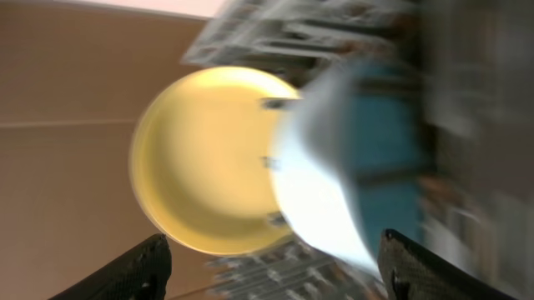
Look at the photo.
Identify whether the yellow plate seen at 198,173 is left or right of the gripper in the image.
Left
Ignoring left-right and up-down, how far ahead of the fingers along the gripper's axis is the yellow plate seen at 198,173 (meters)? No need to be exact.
Around 0.17 m
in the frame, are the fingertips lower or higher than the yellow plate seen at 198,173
Lower
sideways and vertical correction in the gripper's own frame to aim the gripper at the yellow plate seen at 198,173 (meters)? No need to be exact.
Left by 0.07 m; down by 0.07 m
